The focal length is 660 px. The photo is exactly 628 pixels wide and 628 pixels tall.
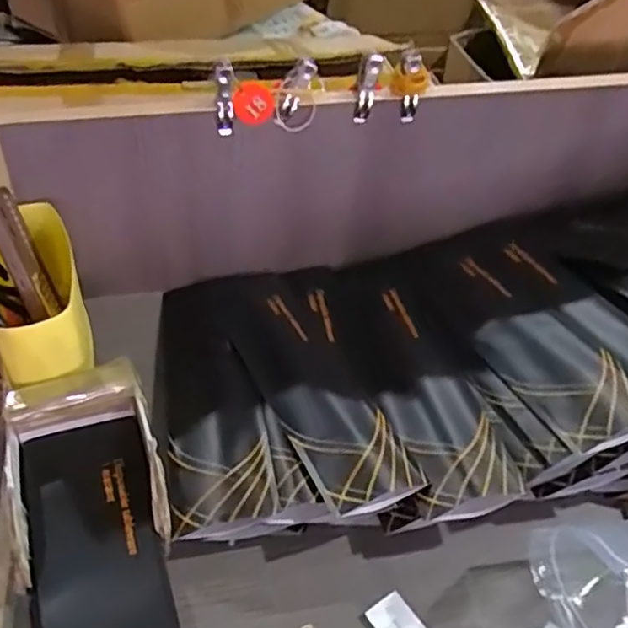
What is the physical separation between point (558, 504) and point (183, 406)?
323 mm

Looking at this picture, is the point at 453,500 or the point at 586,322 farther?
the point at 586,322

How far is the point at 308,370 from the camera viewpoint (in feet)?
2.00

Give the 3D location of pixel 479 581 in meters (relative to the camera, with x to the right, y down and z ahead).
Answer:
(0.114, 0.187, 0.481)

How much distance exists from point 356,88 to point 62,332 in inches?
12.20

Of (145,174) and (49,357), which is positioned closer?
(49,357)

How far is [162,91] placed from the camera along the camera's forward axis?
0.72 metres

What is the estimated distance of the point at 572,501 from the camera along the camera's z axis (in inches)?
21.02

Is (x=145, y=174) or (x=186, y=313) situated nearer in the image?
(x=145, y=174)

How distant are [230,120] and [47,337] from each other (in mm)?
231

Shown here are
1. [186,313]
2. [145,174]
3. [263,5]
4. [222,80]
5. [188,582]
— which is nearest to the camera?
[188,582]

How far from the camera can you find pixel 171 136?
543 millimetres

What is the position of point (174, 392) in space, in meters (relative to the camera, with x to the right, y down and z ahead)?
(-0.129, 0.071, 0.600)

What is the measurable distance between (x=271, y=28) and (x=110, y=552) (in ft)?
3.09

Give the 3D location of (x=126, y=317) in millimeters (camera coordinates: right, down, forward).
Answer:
(-192, 3, 656)

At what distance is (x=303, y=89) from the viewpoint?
53.7cm

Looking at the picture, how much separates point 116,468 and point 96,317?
0.707ft

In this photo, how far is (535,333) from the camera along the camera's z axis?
0.55 m

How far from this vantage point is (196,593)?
460 millimetres

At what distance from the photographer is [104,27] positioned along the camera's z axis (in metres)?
1.02

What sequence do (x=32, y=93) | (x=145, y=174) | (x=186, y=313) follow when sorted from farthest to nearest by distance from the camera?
(x=32, y=93) → (x=186, y=313) → (x=145, y=174)

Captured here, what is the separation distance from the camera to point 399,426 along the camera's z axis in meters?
0.53

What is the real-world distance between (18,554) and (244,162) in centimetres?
35.7
